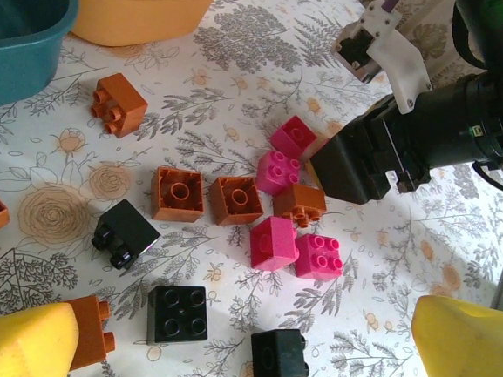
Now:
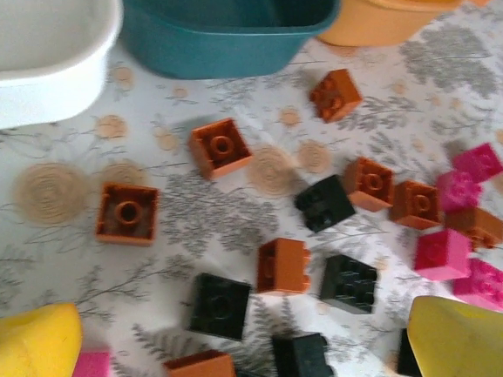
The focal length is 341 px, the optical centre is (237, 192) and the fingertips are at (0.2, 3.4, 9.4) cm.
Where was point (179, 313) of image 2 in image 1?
out of view
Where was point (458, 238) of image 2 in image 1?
[280, 224]
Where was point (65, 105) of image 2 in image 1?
out of view
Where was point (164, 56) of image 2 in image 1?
out of view
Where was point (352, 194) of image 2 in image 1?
[159, 212]
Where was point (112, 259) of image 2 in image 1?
out of view
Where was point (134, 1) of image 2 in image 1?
out of view
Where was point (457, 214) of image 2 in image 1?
[281, 195]
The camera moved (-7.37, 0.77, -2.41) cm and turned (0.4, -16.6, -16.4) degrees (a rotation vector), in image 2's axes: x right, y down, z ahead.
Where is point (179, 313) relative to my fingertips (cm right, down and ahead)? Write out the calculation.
Same point in image 1: out of view, so can't triangulate
Depth by eye: about 20.2 cm
Right of the camera = (x - centre x) * depth / focal length = (179 - 237) * 20.2 / 341 = -3.4 cm
Down from the camera = (y - centre y) * depth / focal length = (313 - 192) * 20.2 / 341 = 7.2 cm
Offset = (right, down, depth) - fingertips = (-3.4, 7.2, 20.2) - (0.2, 3.4, 9.4) = (-3.6, 3.8, 10.8) cm
Between the fingers? no
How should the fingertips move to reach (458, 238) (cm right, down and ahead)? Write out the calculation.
Same point in image 1: (280, 224)
Lens distortion: small
Corrected for the turn = (280, 224) rotated by (-0.4, 16.6, 16.4) degrees = (373, 256)
Parallax in x = 373 - 458 = -85 px
Pixels from centre = 373 - 237 = 136 px
Depth = (focal length * move right - pixels from centre * move ahead) / parallax = (341 * (-7.37) - 136 * (-2.41)) / (-85) = (-2513.17 - (-327.76)) / (-85) = -2185.41 / (-85) = 25.7 cm
Right of the camera: about 16.9 cm
Down from the camera: about 3.5 cm
Offset = (right, down, depth) - fingertips = (16.9, 3.5, 25.7) - (0.2, 3.4, 9.4) = (16.7, 0.1, 16.3) cm
Between the fingers? no
